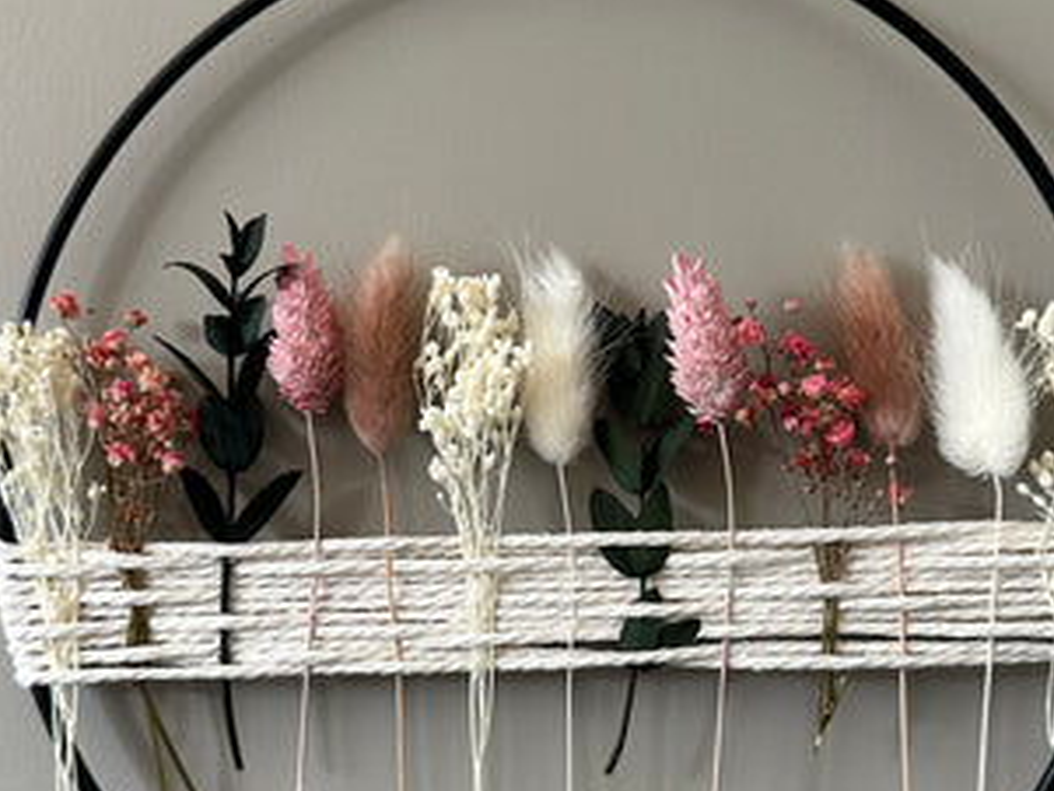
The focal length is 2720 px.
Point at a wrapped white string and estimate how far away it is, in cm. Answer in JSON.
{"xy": [551, 621], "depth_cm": 59.0}
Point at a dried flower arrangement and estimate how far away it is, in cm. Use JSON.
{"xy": [562, 407], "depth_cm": 58.3}
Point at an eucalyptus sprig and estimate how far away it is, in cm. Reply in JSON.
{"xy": [236, 414], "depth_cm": 58.9}
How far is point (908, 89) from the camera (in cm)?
60.7
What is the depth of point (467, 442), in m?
0.582
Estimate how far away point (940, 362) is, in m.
0.592
